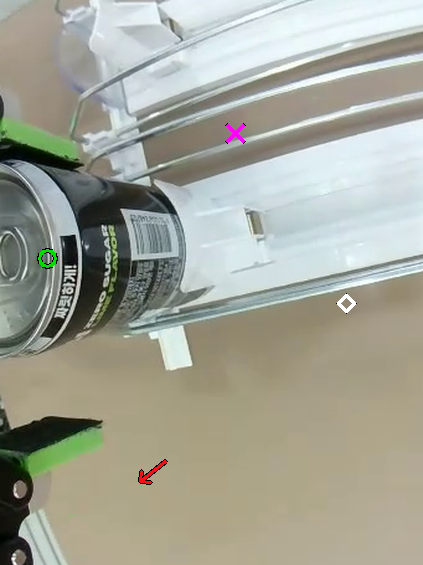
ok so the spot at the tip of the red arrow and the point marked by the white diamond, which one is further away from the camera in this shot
The spot at the tip of the red arrow.

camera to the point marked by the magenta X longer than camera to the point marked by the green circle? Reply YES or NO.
YES.

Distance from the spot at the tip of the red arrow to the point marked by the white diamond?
174 millimetres.

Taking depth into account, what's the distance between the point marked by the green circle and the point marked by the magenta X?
157 millimetres.

